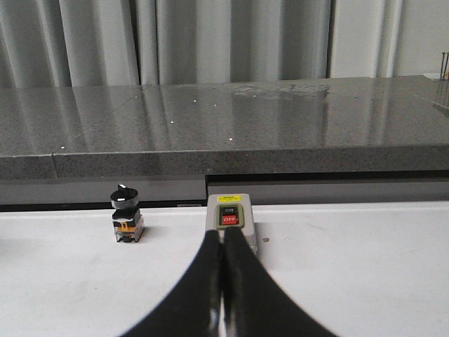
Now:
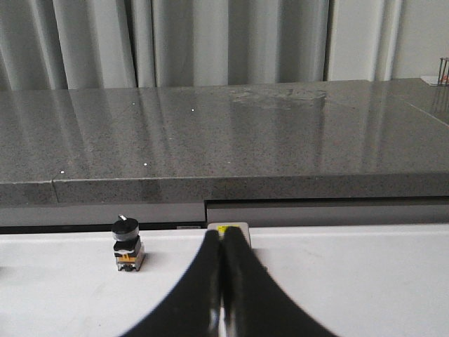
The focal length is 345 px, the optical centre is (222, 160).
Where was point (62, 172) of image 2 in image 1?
[63, 147]
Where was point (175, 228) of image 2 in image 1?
[176, 206]
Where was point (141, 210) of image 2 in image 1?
[141, 187]
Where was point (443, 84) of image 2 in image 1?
[445, 79]
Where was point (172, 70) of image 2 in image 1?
[175, 69]
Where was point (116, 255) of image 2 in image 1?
[114, 224]
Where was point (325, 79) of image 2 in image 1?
[327, 77]
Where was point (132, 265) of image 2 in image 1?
[131, 235]
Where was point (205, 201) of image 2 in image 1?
[206, 177]
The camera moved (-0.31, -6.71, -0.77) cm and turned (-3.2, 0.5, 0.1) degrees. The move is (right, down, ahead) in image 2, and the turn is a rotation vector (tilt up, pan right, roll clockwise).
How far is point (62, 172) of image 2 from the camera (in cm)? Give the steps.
Same point in image 1: (63, 147)
Lens distortion: small
Without the rotation = (63, 147) rotated by (3.2, -0.5, -0.1) degrees = (59, 128)
Parallax in y = 128 - 172 = -44 px
Pixels from centre = 128 - 160 = -32 px
Depth = (focal length * move down - pixels from centre * move ahead) / parallax = (345 * (-6.71) - (-32) * (-0.77)) / (-44) = (-2314.95 - 24.64) / (-44) = -2339.59 / (-44) = 53.2 cm
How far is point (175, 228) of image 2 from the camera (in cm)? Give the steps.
Same point in image 1: (176, 206)
Lens distortion: small
Without the rotation = (176, 206) rotated by (3.2, -0.5, -0.1) degrees = (173, 187)
Parallax in y = 187 - 228 = -41 px
Pixels from centre = 187 - 160 = 27 px
Depth = (focal length * move down - pixels from centre * move ahead) / parallax = (345 * (-6.71) - 27 * (-0.77)) / (-41) = (-2314.95 - (-20.79)) / (-41) = -2294.16 / (-41) = 56.0 cm
